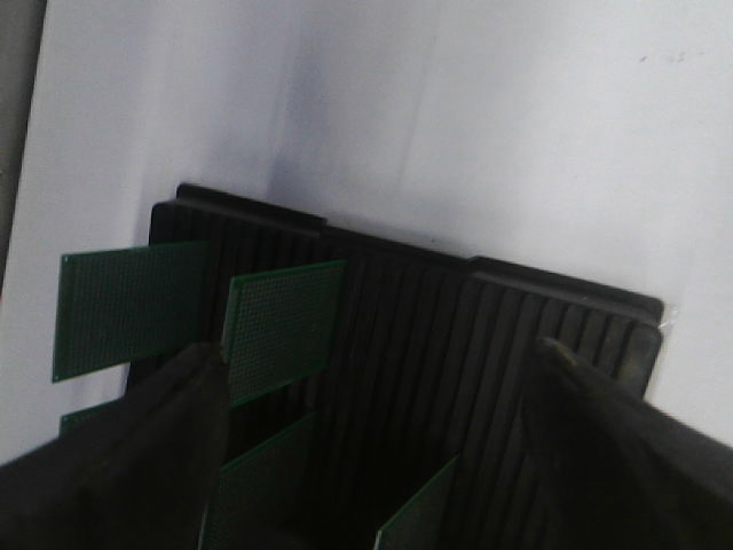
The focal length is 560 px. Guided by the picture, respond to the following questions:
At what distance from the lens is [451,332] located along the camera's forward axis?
10.81 inches

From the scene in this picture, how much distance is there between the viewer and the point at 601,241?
0.939ft

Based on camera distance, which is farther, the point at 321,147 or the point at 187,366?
the point at 321,147

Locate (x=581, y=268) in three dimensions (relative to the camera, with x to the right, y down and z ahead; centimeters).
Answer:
(11.0, 1.0, 28.9)

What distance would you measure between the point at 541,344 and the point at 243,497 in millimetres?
199

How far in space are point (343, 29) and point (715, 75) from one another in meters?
0.19

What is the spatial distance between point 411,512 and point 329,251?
0.412 feet

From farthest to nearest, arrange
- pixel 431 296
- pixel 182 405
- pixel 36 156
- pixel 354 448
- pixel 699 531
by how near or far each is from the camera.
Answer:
pixel 36 156 > pixel 354 448 > pixel 431 296 > pixel 182 405 > pixel 699 531

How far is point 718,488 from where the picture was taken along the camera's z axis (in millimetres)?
64

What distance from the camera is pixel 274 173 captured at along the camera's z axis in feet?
1.06

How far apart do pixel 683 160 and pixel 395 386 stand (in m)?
0.18

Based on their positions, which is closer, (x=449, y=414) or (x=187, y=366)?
(x=187, y=366)

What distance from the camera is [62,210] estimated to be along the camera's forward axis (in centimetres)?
35.6

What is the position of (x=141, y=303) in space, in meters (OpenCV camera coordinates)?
(-0.108, 0.026, 0.270)

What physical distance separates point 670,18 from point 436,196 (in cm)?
14.0

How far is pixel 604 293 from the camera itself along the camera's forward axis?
28.3 cm

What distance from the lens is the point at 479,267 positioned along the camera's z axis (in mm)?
291

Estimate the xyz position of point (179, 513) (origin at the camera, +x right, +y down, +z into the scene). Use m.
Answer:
(-0.030, 0.042, 0.091)

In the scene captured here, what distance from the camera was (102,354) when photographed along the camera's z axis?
26.0 centimetres

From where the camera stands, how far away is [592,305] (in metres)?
0.26

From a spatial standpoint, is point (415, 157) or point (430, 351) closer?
point (430, 351)

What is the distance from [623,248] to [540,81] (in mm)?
94

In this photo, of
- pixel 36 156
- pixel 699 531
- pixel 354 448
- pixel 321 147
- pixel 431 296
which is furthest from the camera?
pixel 36 156
